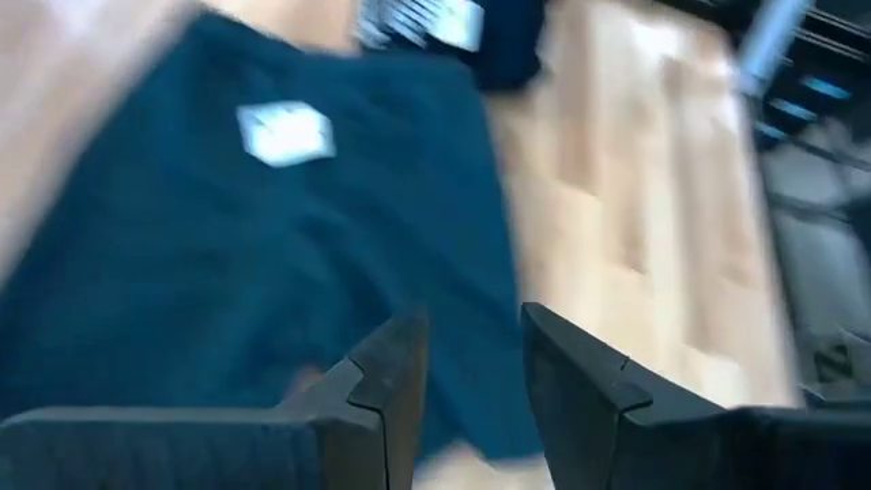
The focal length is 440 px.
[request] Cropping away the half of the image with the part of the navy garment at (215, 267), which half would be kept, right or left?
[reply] right
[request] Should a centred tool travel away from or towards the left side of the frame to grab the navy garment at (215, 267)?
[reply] towards
